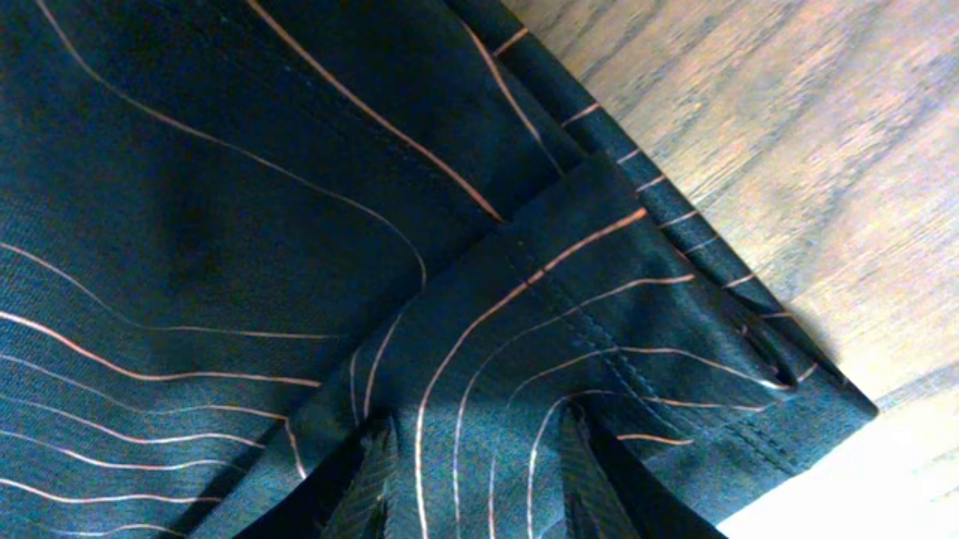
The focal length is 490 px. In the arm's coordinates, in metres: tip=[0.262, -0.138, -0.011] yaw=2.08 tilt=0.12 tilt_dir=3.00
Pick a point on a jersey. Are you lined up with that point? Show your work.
Jersey: pixel (495, 345)
Spot straight below the gripper: (472, 426)
Gap right in the picture ~ 0.004 m
Gap up in the picture ~ 0.020 m
Picture right, in the arm's axes = (cos(yaw), sin(yaw)) = (cos(2.08), sin(2.08)) = (-0.487, 0.873)
Picture up, in the arm's axes = (-sin(yaw), cos(yaw)) = (-0.873, -0.487)
Move = gap right * picture right + gap up * picture up = 0.004 * (-0.487, 0.873) + 0.020 * (-0.873, -0.487) = (-0.019, -0.006) m
New position = tip + move = (0.262, -0.138) + (-0.019, -0.006) = (0.243, -0.144) m
Length of the move = sqrt((-0.019)**2 + (-0.006)**2) = 0.01992 m
Lined up (within 0.02 m)? 0.01992 < 0.02, so yes
